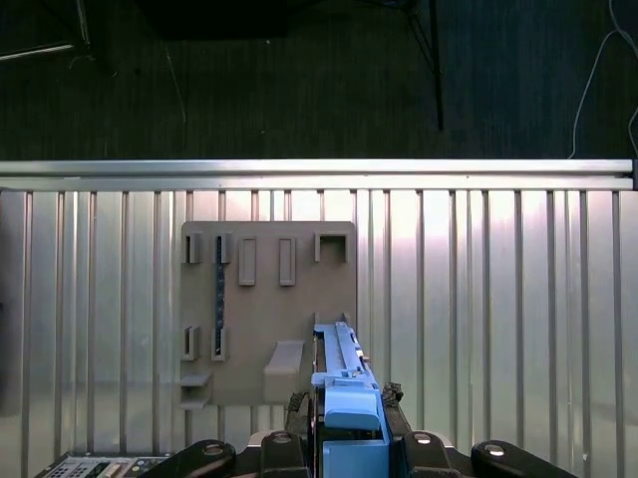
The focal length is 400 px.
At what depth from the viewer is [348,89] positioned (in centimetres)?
130.6

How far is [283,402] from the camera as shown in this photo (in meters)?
0.326

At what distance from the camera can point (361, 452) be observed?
0.389 ft

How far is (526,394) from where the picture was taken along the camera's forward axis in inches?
18.24

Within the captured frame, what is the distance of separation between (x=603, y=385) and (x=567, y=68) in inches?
48.92

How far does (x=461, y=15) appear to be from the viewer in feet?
4.323

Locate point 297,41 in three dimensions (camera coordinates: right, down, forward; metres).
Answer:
(-0.072, -0.680, 1.315)

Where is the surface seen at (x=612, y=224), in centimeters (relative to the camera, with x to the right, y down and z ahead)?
(35.4, -2.3, 47.0)

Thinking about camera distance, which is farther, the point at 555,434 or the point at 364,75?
the point at 364,75

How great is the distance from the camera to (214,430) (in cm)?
46.5

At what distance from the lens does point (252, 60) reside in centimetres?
131.5

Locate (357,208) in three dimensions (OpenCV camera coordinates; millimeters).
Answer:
(46, -42, 474)

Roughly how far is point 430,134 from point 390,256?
3.117ft

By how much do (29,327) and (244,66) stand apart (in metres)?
1.099

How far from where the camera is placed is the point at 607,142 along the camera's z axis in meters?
1.298

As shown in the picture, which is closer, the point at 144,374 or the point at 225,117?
the point at 144,374

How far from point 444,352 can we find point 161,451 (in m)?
0.355

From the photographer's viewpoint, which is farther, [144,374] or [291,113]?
[291,113]

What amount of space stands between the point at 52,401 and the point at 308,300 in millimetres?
332

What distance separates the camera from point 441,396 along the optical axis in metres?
0.465

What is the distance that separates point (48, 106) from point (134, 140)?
32.0 cm

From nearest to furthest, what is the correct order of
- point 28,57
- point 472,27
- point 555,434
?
1. point 555,434
2. point 28,57
3. point 472,27

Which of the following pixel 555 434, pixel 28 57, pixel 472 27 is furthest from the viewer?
pixel 472 27
